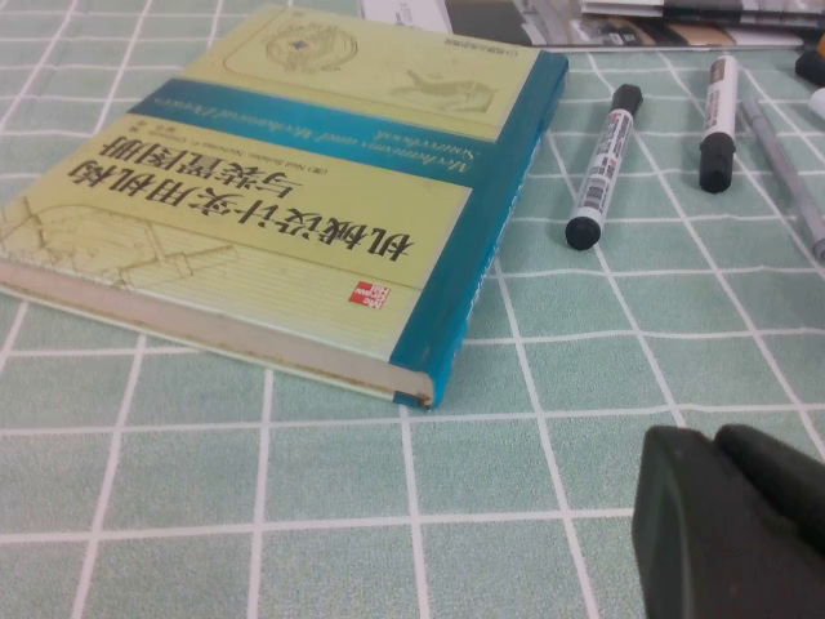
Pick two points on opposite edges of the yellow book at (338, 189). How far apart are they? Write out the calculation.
Physical size ≈ 18.9 cm
Endpoints: (109, 128), (501, 234)
Size in pixels = √((501 - 109)² + (234 - 128)²) = 406 px
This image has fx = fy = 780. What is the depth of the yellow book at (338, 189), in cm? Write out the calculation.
Depth = focal length · physical size / size in pixels = 780 · 18.9 / 406 = 36.3 cm
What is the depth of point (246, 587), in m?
0.227
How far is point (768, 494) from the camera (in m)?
0.094
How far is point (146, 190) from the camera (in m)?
0.332
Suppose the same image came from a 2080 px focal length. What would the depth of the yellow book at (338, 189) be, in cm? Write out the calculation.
Depth = focal length · physical size / size in pixels = 2080 · 18.9 / 406 = 96.8 cm
